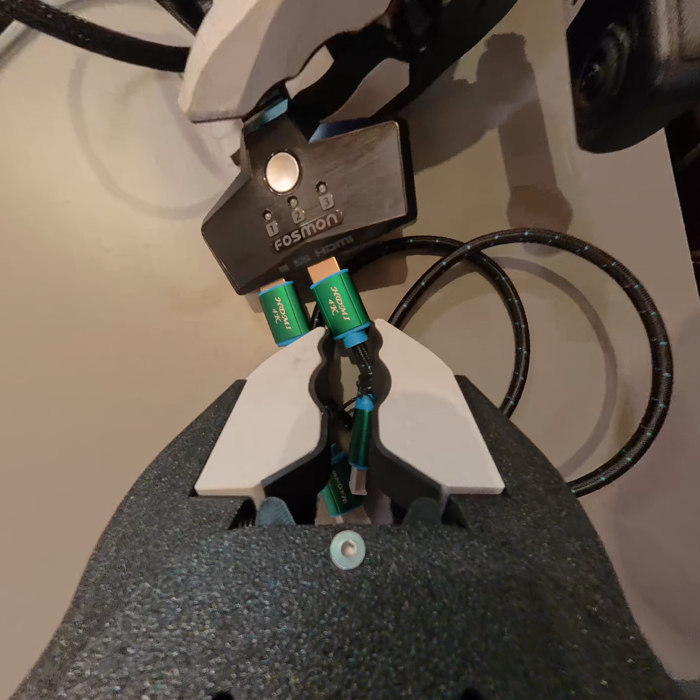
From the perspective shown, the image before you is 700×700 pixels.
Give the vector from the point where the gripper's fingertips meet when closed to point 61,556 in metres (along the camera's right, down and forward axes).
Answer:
(-0.145, 0.114, 0.004)

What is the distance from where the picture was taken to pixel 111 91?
16.8 cm

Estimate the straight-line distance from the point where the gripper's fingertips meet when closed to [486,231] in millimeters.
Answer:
101

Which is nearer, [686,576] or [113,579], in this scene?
[113,579]

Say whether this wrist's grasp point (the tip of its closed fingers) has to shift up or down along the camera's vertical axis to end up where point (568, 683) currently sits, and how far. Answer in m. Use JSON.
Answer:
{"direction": "down", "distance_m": 0.052}

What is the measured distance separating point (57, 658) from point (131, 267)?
0.552 ft

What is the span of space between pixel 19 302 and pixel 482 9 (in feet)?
0.865

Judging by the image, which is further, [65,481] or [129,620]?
[65,481]

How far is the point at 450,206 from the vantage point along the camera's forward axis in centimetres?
16.9

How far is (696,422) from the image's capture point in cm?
16.3

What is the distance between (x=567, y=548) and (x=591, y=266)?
6.81 inches

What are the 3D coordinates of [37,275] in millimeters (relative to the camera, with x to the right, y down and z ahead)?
(-169, -41, 159)

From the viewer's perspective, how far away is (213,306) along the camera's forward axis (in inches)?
6.34

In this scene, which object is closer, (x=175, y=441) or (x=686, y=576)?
(x=175, y=441)

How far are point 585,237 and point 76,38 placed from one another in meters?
0.242

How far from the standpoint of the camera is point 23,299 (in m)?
0.158

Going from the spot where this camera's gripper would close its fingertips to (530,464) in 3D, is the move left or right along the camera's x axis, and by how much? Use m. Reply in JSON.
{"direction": "right", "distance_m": 0.043}

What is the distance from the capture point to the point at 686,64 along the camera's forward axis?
81 millimetres

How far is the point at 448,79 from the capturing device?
0.573ft

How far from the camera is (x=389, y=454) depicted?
0.070 meters

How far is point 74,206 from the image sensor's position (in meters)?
0.162

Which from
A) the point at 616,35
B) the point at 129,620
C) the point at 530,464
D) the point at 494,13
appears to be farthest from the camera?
the point at 494,13

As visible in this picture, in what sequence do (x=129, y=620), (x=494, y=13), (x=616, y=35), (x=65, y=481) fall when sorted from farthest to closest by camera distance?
1. (x=65, y=481)
2. (x=494, y=13)
3. (x=616, y=35)
4. (x=129, y=620)

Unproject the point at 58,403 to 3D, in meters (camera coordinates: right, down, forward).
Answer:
(-0.153, 0.028, 0.154)

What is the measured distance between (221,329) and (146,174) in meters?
0.098

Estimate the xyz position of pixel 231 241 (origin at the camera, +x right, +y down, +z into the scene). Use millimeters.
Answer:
(-55, -50, 136)

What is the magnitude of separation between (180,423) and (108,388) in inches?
1.68
